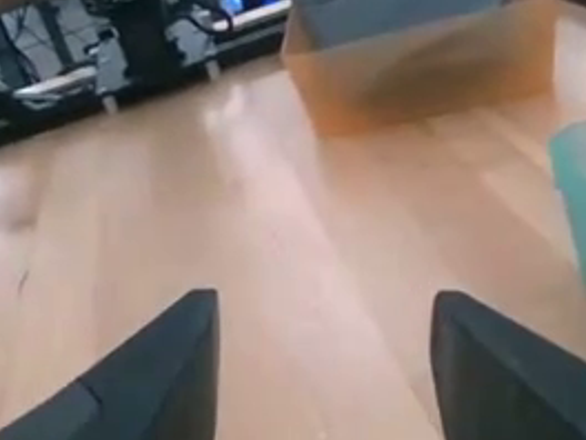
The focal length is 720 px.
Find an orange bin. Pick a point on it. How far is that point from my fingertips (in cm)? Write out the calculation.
Where the fingertips would meet: pixel (328, 337), depth ≈ 10.9 cm
Orange bin: pixel (467, 61), depth ≈ 48.8 cm
Ahead = object depth - fingertip depth = 48.8 - 10.9 = 37.9 cm
Right of the fingertips ≈ 13.1 cm
Down from the fingertips ≈ -12.2 cm
Straight-line distance = √(ahead² + right² + down²) = √(37.9² + 13.1² + (-12.2)²) = 41.9 cm
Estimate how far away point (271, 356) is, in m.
0.327
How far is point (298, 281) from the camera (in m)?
0.378
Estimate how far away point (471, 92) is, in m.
0.505
